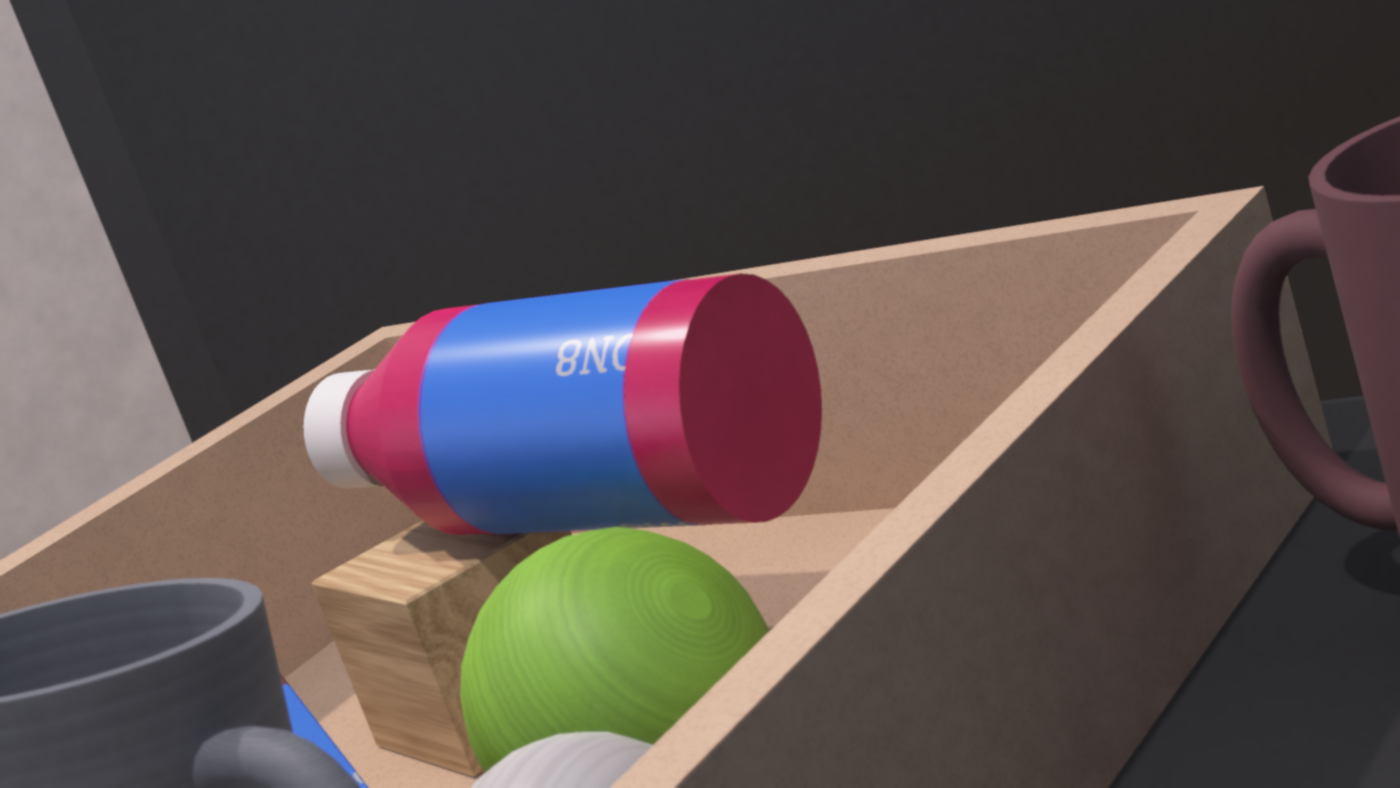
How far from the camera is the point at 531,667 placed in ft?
1.491

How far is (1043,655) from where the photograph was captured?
0.436 m

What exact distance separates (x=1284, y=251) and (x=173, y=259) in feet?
2.729

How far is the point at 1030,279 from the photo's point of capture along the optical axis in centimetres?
57.8

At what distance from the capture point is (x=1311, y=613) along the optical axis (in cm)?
49.5

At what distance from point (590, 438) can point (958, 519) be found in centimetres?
11.3

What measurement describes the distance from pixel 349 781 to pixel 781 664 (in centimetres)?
7.6

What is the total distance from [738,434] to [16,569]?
0.211m

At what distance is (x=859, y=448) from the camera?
2.063ft

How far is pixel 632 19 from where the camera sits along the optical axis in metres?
0.999

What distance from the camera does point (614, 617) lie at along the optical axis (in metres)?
0.455

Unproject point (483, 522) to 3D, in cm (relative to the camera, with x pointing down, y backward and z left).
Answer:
(3.1, -53.9, 5.2)

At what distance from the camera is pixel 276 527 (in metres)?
0.665

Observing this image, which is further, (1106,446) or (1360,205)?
(1106,446)

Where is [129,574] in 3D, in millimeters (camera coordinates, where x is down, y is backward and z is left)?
(50, -620, 157)

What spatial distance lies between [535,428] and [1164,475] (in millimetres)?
140

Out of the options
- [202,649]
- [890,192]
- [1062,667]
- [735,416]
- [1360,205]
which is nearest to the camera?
[202,649]

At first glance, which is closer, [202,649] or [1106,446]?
[202,649]

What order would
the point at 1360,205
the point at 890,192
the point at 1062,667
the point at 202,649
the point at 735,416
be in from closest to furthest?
1. the point at 202,649
2. the point at 1360,205
3. the point at 1062,667
4. the point at 735,416
5. the point at 890,192

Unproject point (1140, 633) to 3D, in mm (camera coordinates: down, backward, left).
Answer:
(50, -470, -92)

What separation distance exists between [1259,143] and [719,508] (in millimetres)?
464

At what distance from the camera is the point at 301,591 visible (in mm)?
670

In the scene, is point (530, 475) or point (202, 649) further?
point (530, 475)
